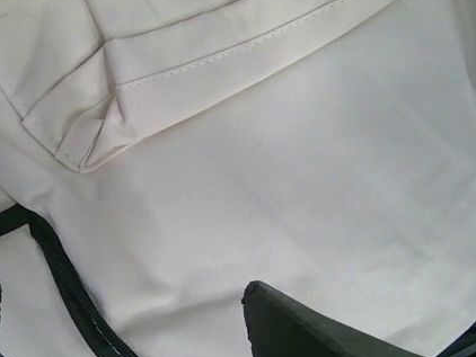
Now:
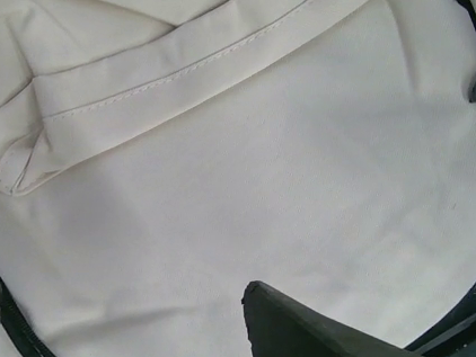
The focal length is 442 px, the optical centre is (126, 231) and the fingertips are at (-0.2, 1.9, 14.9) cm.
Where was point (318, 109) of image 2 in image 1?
[385, 82]
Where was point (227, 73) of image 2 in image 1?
[302, 42]
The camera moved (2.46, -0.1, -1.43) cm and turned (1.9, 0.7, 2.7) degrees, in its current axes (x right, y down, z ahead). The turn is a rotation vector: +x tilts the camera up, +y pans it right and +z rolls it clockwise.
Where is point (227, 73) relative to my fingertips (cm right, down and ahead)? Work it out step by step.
In image 1: (302, 42)
Lens distortion: small
With the camera's turn undone = (302, 42) rotated by (-1.9, -0.7, -2.7) degrees = (285, 52)
Parallax in x = 285 - 227 = 58 px
Pixels from centre = 285 - 126 = 159 px
Depth = (focal length × move right - pixels from centre × move ahead) / parallax = (442 × 2.46 - 159 × (-1.43)) / 58 = (1087.32 - (-227.37)) / 58 = 1314.69 / 58 = 22.7 cm
Right of the camera = (x - centre x) × depth / focal length = (227 - 126) × 22.7 / 442 = 5.2 cm
Down from the camera = (y - centre y) × depth / focal length = (73 - 231) × 22.7 / 442 = -8.1 cm
From the fingertips = (right, down, depth) - fingertips = (5.2, -8.1, 22.7) - (-0.2, 1.9, 14.9) = (5.4, -10.0, 7.8) cm
Between the fingers? no
